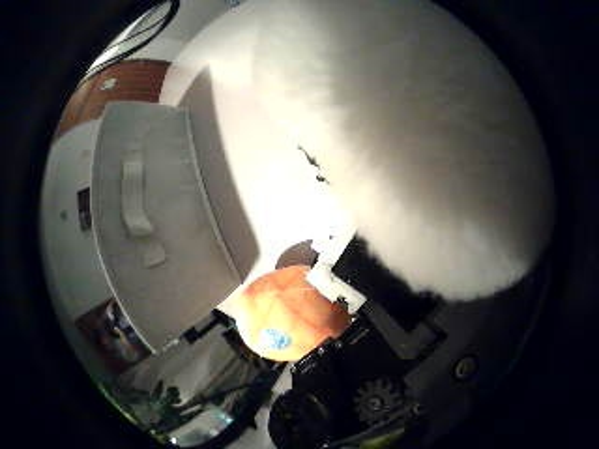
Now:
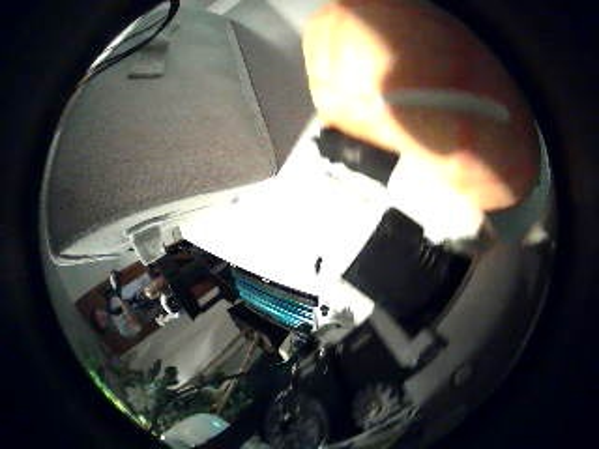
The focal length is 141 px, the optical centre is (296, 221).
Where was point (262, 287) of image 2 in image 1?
hidden
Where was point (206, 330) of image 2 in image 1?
[204, 353]
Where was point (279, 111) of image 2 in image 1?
[236, 253]
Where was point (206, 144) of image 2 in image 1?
[204, 291]
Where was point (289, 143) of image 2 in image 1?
[243, 271]
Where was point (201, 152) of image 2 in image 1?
[203, 296]
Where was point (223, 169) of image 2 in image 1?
[214, 298]
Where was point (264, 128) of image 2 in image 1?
[230, 259]
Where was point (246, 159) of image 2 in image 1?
[223, 287]
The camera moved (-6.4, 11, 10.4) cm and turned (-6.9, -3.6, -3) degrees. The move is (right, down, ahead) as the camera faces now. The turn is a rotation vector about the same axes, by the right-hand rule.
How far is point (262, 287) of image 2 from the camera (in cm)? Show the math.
Match in image 1: hidden, so can't triangulate
Estimated depth: about 28.4 cm
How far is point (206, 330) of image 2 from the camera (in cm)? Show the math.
Match in image 1: (204, 353)
Lens distortion: too large to triangulate
Estimated depth: about 156.9 cm
